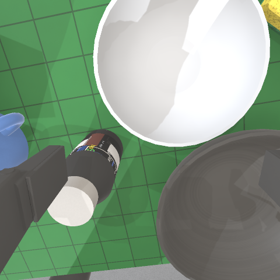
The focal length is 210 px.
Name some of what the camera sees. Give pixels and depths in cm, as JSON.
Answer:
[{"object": "bowl", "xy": [181, 66], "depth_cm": 19.4}, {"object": "bottle", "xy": [87, 178], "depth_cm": 14.2}]

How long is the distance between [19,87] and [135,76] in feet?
0.387

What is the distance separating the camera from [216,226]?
0.817 ft

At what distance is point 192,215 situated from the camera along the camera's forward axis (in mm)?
243

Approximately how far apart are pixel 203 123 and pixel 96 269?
24.8cm

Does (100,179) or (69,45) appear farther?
(69,45)

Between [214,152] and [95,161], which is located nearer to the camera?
[95,161]

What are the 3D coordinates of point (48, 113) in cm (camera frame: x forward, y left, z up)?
(21.8, 9.6, 2.8)

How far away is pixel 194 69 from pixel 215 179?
0.399 ft

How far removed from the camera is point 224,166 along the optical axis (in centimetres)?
22.6

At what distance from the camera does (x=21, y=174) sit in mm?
82

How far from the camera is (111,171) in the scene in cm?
16.1

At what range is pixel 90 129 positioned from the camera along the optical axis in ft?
0.729

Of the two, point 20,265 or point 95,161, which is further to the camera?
point 20,265

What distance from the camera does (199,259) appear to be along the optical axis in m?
0.230

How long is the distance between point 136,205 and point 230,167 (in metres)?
0.117

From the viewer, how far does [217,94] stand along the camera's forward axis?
7.53 inches

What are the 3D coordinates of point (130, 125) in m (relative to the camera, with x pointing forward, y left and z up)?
(0.177, 0.008, 0.013)
